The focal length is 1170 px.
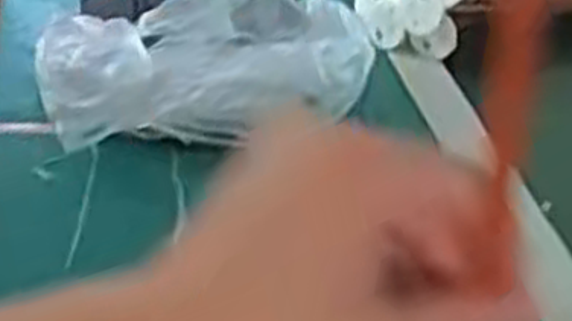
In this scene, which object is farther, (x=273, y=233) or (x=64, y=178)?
(x=64, y=178)

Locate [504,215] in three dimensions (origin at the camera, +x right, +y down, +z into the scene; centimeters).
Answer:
(6.3, 1.6, 34.5)

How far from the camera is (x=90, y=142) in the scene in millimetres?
739

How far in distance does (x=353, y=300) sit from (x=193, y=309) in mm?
45

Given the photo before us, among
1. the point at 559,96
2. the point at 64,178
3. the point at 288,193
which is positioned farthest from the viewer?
the point at 559,96

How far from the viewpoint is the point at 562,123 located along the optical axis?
1188 mm

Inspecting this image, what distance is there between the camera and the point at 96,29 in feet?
2.577

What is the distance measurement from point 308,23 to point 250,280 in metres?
0.545

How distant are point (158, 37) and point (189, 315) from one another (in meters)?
0.480

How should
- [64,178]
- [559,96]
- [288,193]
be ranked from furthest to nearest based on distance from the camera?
[559,96] → [64,178] → [288,193]

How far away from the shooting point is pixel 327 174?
325 millimetres

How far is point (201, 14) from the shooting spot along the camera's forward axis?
31.45 inches

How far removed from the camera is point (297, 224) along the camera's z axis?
0.329 m

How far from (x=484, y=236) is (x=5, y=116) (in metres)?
0.516

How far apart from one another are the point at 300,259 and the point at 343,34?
1.788ft

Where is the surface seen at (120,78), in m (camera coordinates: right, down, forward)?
(-0.103, -0.051, 0.723)

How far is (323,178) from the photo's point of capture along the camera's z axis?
1.067 ft

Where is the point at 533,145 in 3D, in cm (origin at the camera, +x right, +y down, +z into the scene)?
(24.5, -1.6, 118.8)

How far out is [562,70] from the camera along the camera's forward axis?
1.170 metres

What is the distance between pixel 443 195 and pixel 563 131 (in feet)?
2.909

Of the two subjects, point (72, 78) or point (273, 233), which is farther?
point (72, 78)

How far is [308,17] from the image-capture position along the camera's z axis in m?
0.871
